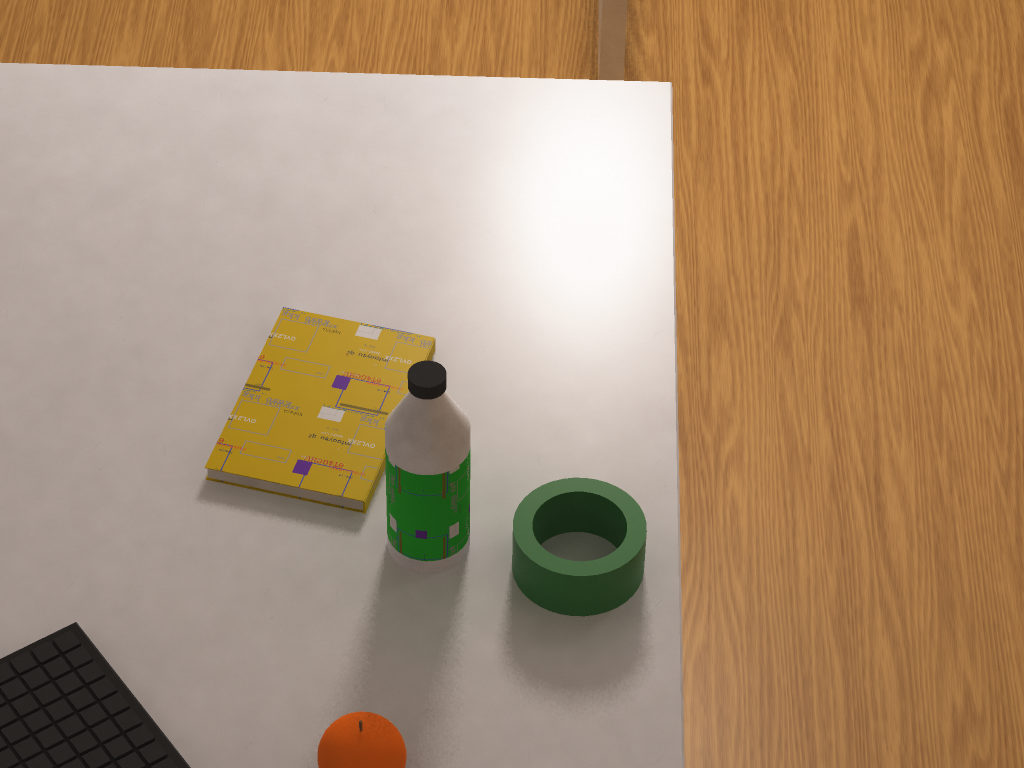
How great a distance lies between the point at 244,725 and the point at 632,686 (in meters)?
0.302

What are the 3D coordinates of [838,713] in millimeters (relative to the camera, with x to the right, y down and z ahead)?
(348, 352, 3073)

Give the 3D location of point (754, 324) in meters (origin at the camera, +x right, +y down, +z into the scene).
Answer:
(0.295, -0.072, 3.507)

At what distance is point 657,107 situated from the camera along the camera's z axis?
2758 mm

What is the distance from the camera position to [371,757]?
2.121m

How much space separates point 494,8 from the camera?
3.954 metres

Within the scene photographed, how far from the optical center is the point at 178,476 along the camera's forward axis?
2.399m

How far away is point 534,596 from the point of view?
229.9cm

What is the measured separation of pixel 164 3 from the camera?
395.1cm

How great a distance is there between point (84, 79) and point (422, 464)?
731 mm

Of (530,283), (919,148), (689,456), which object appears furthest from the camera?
(919,148)

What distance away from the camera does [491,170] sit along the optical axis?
2687mm

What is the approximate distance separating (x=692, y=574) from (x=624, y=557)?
0.946 m

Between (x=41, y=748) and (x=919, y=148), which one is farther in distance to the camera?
(x=919, y=148)

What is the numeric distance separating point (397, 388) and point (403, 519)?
19.7 cm

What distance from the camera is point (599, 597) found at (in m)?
2.283

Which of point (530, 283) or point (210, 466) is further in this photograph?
point (530, 283)

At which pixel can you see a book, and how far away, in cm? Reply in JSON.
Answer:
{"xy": [318, 410], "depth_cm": 243.6}
